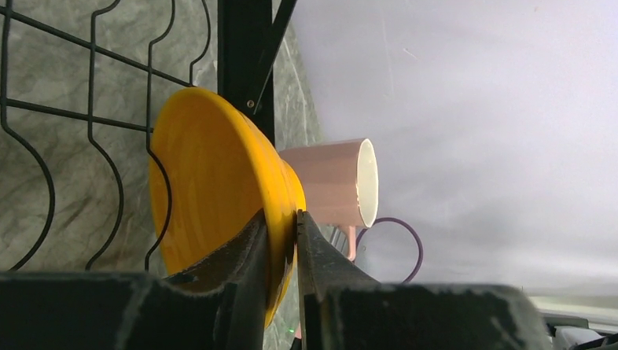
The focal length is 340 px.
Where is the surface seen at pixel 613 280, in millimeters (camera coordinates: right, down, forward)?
(557, 193, 630)

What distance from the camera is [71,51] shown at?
0.18 m

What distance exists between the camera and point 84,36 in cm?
18.9

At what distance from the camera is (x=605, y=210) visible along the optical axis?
54.5 cm

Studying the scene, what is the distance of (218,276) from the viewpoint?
75 mm

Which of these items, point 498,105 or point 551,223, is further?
point 551,223

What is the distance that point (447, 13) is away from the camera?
1.470 ft

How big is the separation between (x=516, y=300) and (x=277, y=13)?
0.803 ft

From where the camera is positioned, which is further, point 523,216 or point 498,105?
point 523,216

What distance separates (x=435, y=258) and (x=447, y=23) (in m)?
0.46

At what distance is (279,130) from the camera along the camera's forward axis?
405 millimetres

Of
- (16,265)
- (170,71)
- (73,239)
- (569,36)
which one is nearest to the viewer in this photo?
(16,265)

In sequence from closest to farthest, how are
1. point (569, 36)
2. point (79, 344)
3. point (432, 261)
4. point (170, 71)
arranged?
point (79, 344)
point (170, 71)
point (569, 36)
point (432, 261)

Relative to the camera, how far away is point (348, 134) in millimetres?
586

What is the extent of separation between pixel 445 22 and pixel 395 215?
351 millimetres

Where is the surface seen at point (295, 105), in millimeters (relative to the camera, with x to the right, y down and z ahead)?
(-19, -91, 450)

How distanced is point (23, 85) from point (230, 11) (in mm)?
154

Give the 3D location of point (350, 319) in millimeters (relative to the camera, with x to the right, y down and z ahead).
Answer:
(4, 14, 32)

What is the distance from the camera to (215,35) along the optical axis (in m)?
0.30

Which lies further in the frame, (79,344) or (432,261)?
(432,261)

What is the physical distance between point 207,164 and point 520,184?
1.775ft

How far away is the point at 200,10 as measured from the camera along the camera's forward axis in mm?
282

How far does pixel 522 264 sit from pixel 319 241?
0.70 m
